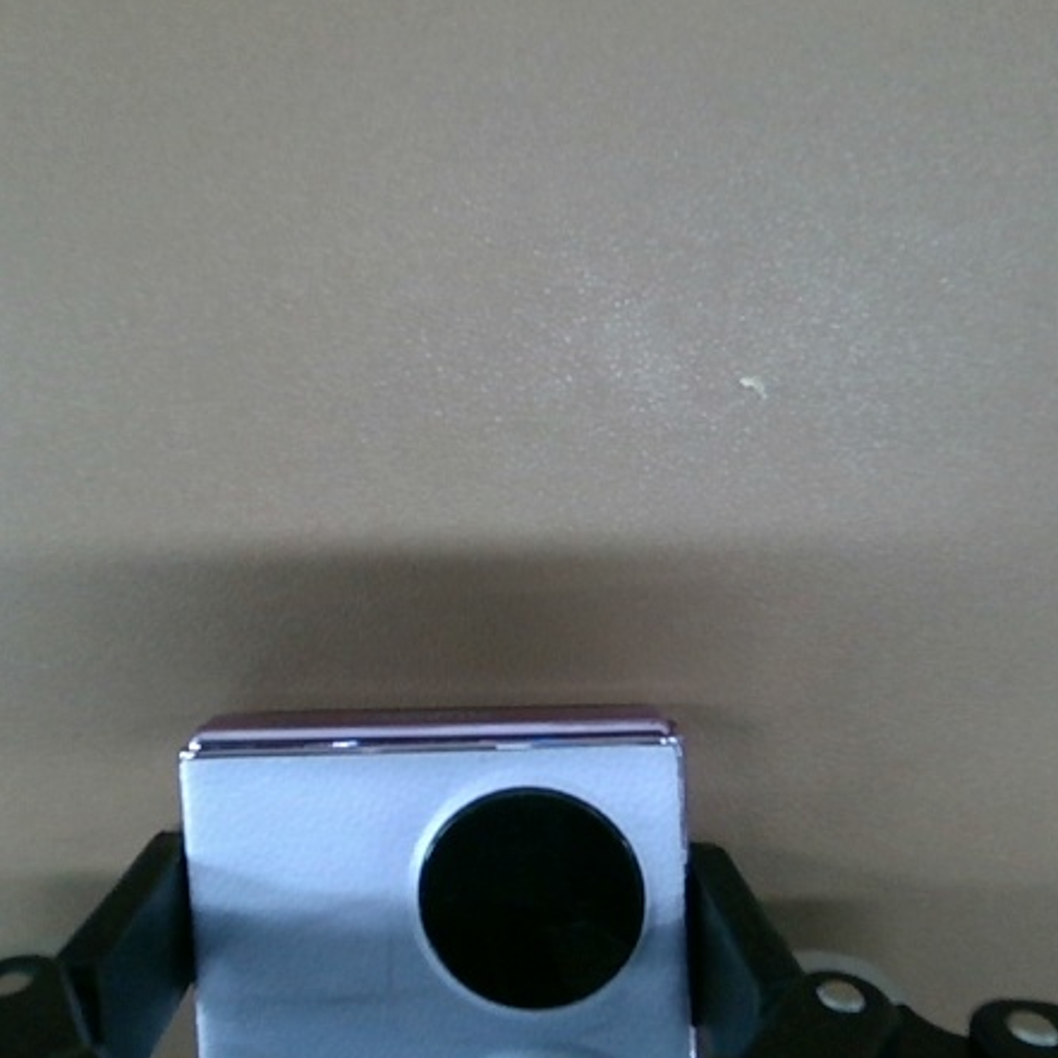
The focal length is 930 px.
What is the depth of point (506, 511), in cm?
14.4
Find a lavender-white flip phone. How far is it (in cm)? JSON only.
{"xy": [432, 891], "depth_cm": 13.0}
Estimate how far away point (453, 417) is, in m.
0.144
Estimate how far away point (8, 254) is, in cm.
14.8
